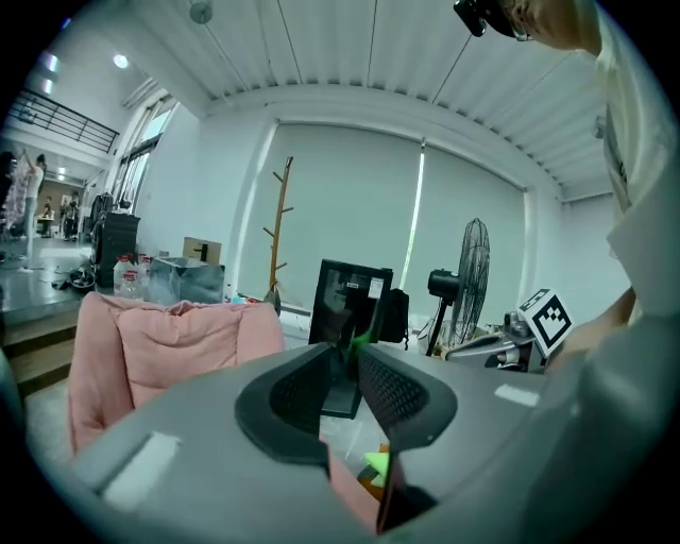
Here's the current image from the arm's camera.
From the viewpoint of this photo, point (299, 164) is 148 centimeters away.
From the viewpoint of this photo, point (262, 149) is 142 centimeters away.
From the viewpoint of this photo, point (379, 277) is 80 centimeters away.
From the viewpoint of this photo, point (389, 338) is 136 centimeters away.
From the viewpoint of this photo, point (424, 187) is 148 centimeters away.
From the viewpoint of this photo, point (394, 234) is 151 centimeters away.
